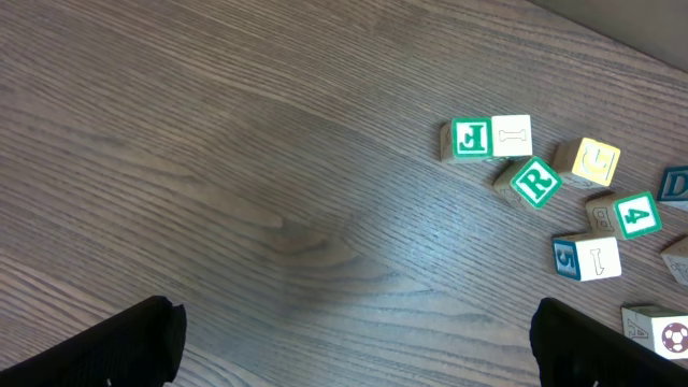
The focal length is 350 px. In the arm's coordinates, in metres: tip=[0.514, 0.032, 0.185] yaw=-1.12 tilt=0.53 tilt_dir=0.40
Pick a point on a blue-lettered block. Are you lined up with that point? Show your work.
Blue-lettered block: at (672, 195)
Spot straight below the gripper: (336, 253)
Gap right in the image ≈ 0.266 m
Gap up in the image ≈ 0.049 m
Image right, in the arm's axes = (cos(yaw), sin(yaw)) = (cos(-1.12), sin(-1.12)) = (0.436, -0.900)
Image up, in the arm's axes = (-sin(yaw), cos(yaw)) = (0.900, 0.436)
Move = gap right × image right + gap up × image up = 0.266 × (0.436, -0.900) + 0.049 × (0.900, 0.436) = (0.160, -0.218) m
Goal = tip + move = (0.514, 0.032) + (0.160, -0.218) = (0.674, -0.186) m
Length of the move = √(0.160² + (-0.218)²) = 0.270 m
Lined up (within 0.02 m)? 0.270 ≥ 0.02, so no
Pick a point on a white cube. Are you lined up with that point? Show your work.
White cube: at (586, 252)
Spot straight below the gripper: (336, 253)
Gap right in the image ≈ 0.184 m
Gap up in the image ≈ 0.005 m
Image right, in the arm's axes = (cos(yaw), sin(yaw)) = (cos(-1.12), sin(-1.12)) = (0.436, -0.900)
Image up, in the arm's axes = (-sin(yaw), cos(yaw)) = (0.900, 0.436)
Move = gap right × image right + gap up × image up = 0.184 × (0.436, -0.900) + 0.005 × (0.900, 0.436) = (0.085, -0.163) m
Goal = tip + move = (0.514, 0.032) + (0.085, -0.163) = (0.599, -0.131) m
Length of the move = √(0.085² + (-0.163)²) = 0.184 m
Lined up (within 0.02 m)? 0.184 ≥ 0.02, so no
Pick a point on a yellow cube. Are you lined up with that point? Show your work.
Yellow cube: at (586, 159)
Spot straight below the gripper: (336, 253)
Gap right in the image ≈ 0.185 m
Gap up in the image ≈ 0.074 m
Image right, in the arm's axes = (cos(yaw), sin(yaw)) = (cos(-1.12), sin(-1.12)) = (0.436, -0.900)
Image up, in the arm's axes = (-sin(yaw), cos(yaw)) = (0.900, 0.436)
Move = gap right × image right + gap up × image up = 0.185 × (0.436, -0.900) + 0.074 × (0.900, 0.436) = (0.147, -0.134) m
Goal = tip + move = (0.514, 0.032) + (0.147, -0.134) = (0.661, -0.102) m
Length of the move = √(0.147² + (-0.134)²) = 0.199 m
Lined up (within 0.02 m)? 0.199 ≥ 0.02, so no
